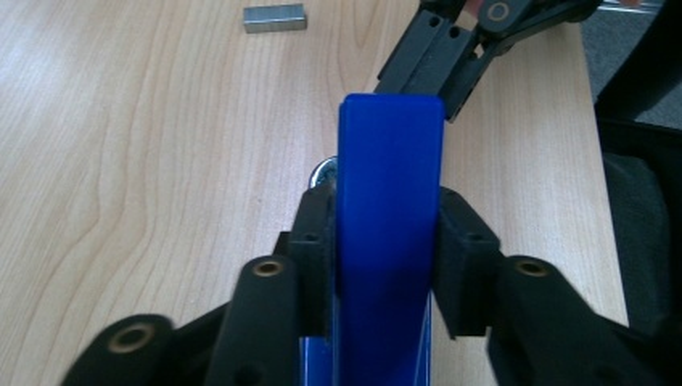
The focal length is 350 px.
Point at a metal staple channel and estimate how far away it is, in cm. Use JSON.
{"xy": [275, 18], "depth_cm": 20.3}
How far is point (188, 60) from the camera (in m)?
0.201
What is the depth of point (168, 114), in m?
0.189
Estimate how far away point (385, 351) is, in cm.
8.2
